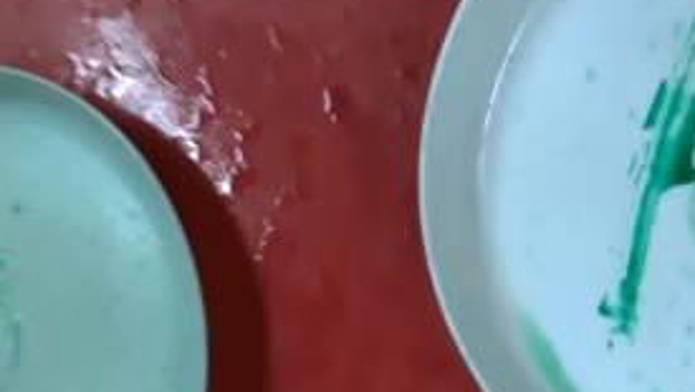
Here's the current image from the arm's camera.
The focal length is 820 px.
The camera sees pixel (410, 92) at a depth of 24.4 centimeters.
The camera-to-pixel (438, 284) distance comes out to 21.5 centimeters.
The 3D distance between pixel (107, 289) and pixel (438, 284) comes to 11.1 centimeters.
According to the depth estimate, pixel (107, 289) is 26.0 centimeters from the camera.
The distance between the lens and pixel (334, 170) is 24.7 centimeters.
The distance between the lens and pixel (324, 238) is 24.6 centimeters.
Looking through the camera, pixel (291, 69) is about 25.3 centimeters away.
